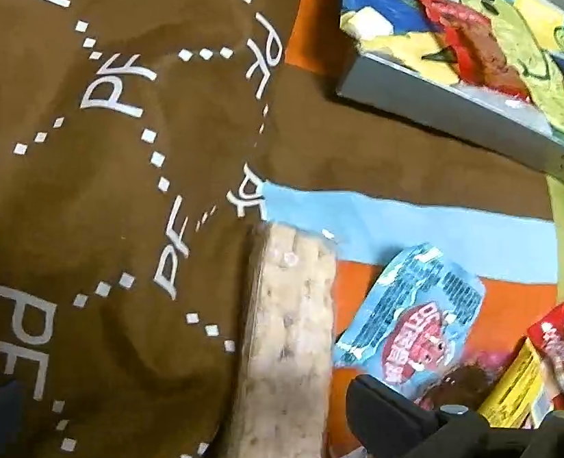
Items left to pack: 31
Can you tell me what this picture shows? Several wrapped snacks and an open grey-sided box lie on a brown, orange and light blue patterned cloth, with dark gripper parts at the bottom edge.
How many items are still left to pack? There are 31 items left to pack.
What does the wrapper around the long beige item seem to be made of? Clear, thin plastic
Distance of the rice-cracker pack at pixel x=284, y=368 from the lens, in inches? 7.1 inches
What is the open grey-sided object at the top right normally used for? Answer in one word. Holding
